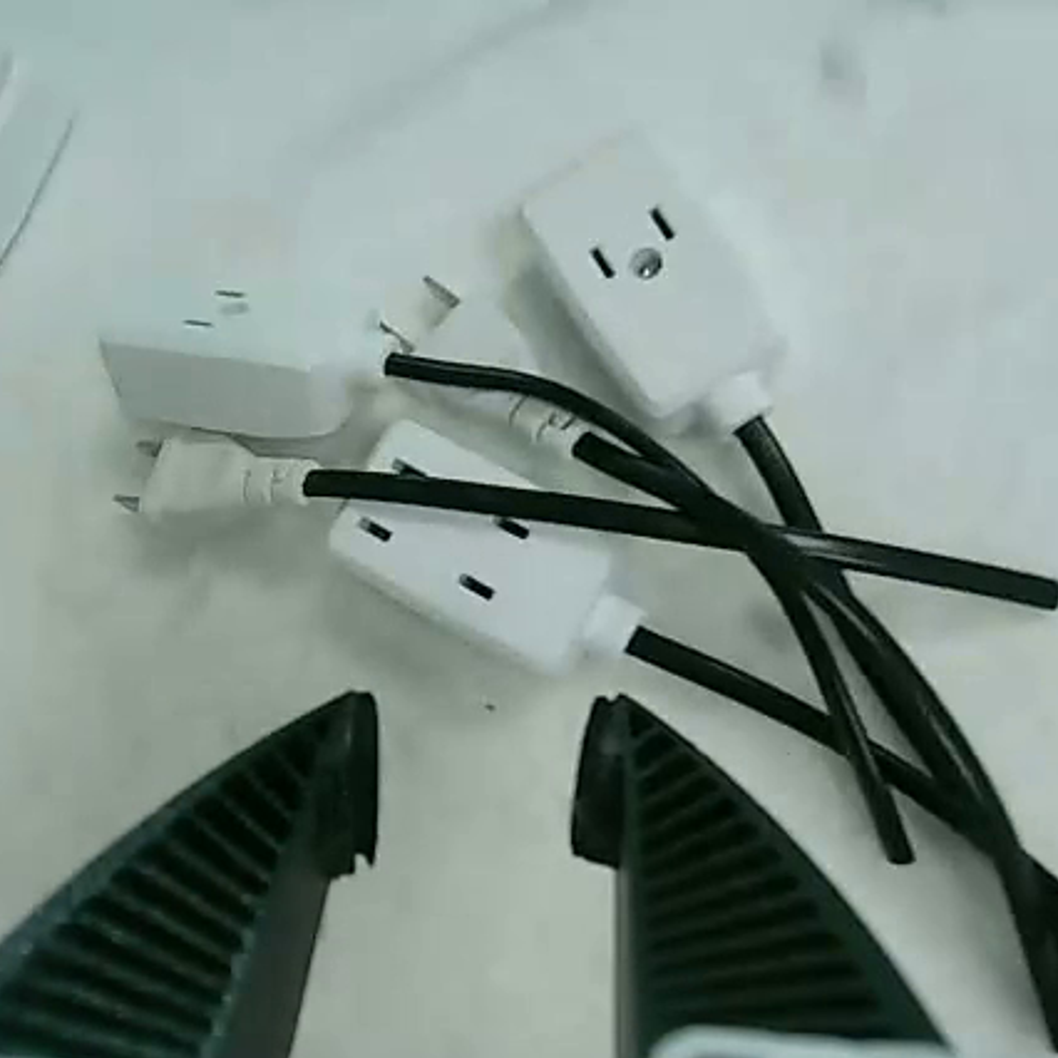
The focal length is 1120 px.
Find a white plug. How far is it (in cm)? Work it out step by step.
Pixel: (654, 284)
Endpoints: (577, 168), (745, 420)
Apparent size = √((745 - 577)² + (420 - 168)²) = 303 px
Real size ≈ 5.4 cm
Distance from the camera = focal length · real size / apparent size = 1120 · 5.4 / 303 = 20.0 cm
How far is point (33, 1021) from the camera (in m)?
0.084
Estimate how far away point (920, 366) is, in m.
0.192
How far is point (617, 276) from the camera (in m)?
0.191
